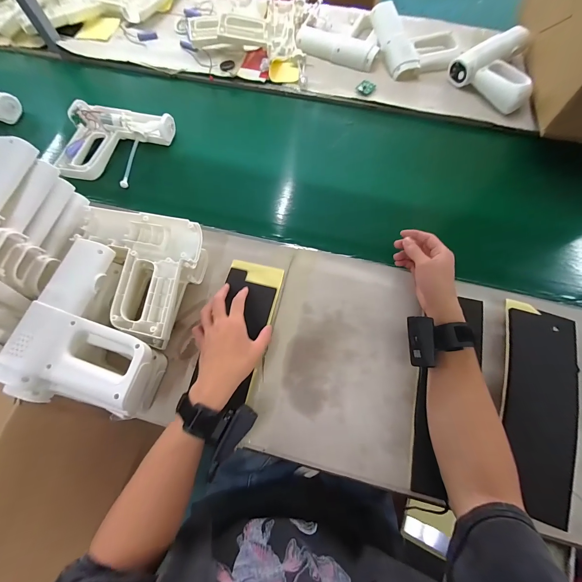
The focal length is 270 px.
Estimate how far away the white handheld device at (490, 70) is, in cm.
63.5
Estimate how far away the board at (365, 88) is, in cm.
65.3
